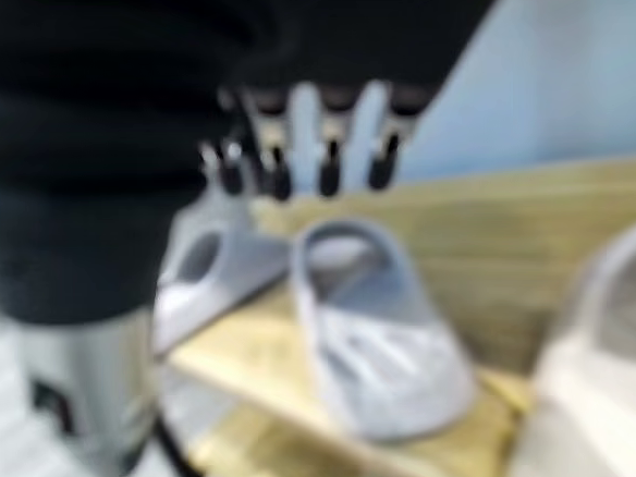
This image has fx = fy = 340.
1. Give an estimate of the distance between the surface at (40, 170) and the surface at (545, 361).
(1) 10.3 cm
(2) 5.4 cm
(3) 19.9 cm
(3)
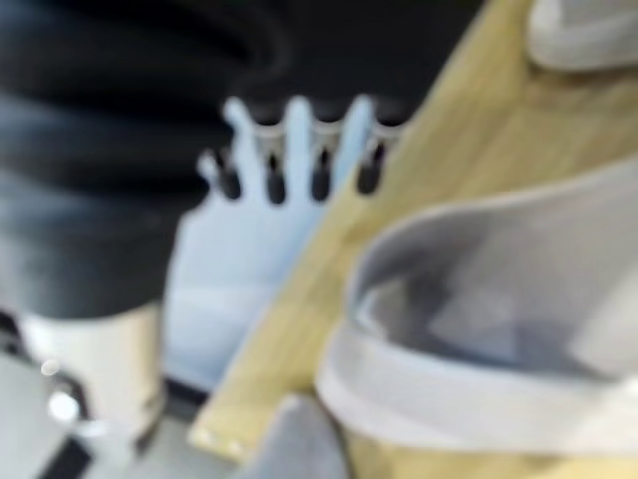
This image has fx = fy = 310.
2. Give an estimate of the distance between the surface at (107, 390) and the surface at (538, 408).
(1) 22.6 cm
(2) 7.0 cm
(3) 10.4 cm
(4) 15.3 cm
(4)
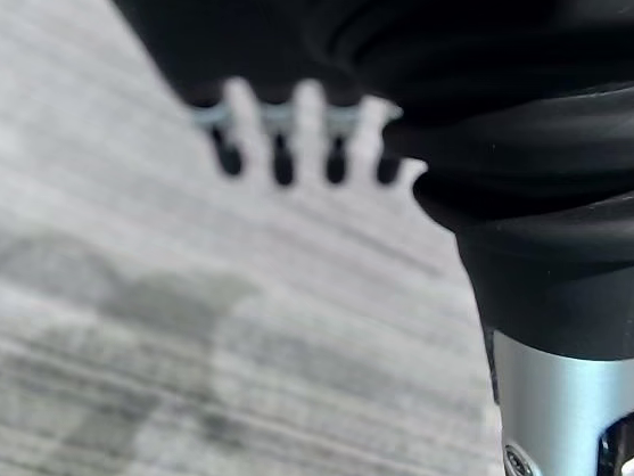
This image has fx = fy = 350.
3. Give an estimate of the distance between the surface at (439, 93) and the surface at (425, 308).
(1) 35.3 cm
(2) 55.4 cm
(1)
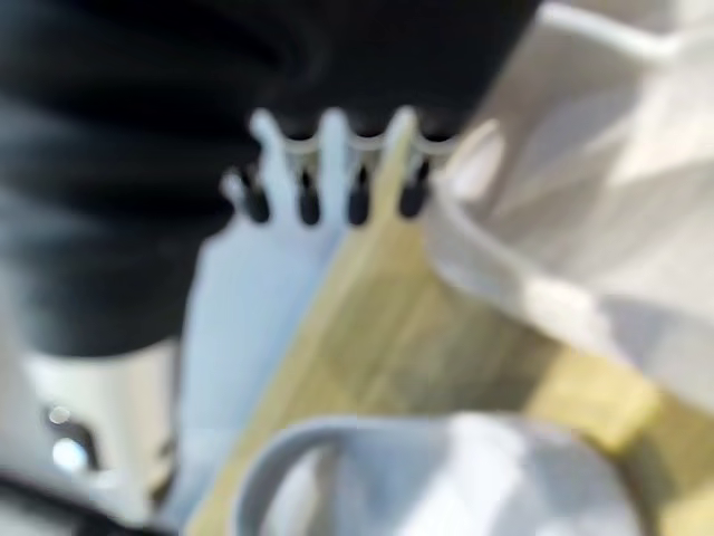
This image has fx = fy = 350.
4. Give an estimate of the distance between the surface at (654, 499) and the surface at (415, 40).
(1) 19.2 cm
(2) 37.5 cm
(1)
